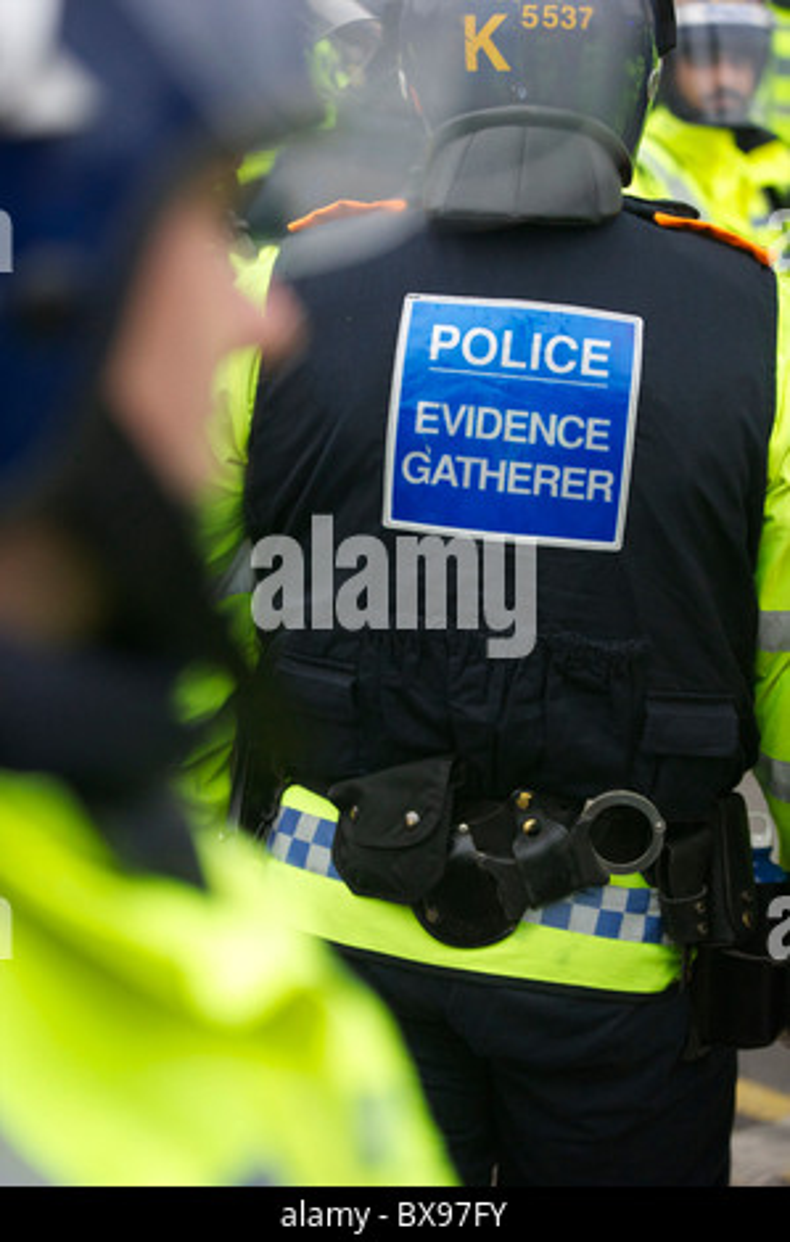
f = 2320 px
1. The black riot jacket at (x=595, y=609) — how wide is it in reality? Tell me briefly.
0.52 meters or so.
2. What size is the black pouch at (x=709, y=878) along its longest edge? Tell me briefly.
0.14 meters or so.
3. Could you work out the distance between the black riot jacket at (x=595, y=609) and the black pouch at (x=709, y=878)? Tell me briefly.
Close to 0.29 meters.
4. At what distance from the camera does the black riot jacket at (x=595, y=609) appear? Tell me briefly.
Roughly 2.15 meters.
